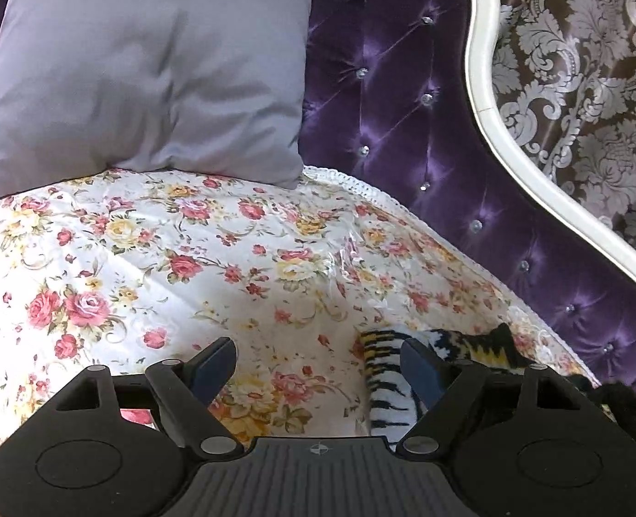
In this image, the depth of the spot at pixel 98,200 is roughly 22.7 cm.
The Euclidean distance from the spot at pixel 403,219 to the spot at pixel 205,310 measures 30.9 cm.
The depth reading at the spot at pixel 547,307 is 39.8 cm.
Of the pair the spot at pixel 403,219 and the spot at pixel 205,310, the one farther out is the spot at pixel 403,219.
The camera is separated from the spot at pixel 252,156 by 32.4 cm.
